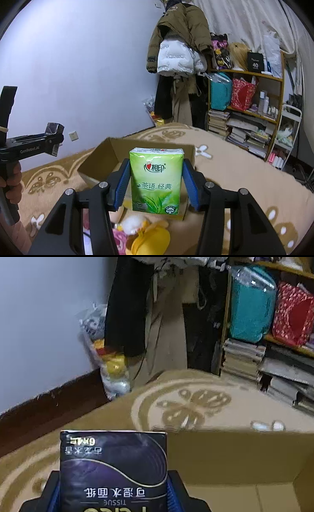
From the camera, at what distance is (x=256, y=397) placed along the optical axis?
0.598 meters

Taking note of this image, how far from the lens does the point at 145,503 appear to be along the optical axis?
9.6 cm

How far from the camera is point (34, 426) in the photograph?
1176 millimetres

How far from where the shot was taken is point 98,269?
1.213m

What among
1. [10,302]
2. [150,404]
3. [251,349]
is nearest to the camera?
[150,404]

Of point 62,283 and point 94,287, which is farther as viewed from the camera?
point 94,287

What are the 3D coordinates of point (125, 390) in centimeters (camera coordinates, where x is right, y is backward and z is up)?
(-16.2, -133.1, -3.1)

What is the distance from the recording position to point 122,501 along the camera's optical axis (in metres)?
0.094

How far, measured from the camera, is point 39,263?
0.953 m

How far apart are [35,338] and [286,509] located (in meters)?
1.125

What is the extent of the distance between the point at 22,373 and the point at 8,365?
0.082m

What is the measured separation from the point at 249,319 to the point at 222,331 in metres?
0.187

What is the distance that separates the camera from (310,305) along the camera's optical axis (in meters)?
0.924

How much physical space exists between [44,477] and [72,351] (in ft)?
3.311

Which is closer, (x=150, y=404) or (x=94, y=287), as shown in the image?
(x=150, y=404)

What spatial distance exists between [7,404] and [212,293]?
1.138m

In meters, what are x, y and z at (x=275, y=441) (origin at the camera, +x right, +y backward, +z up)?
(0.151, -0.299, -0.067)

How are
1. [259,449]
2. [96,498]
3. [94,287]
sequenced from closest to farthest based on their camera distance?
[96,498], [259,449], [94,287]

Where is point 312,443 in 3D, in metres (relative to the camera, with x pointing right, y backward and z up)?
(0.215, -0.303, -0.072)

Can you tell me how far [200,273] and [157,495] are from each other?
1.266m

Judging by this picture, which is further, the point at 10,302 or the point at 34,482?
the point at 10,302

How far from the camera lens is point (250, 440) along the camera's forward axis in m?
0.297

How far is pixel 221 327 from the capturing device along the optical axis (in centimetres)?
124.0
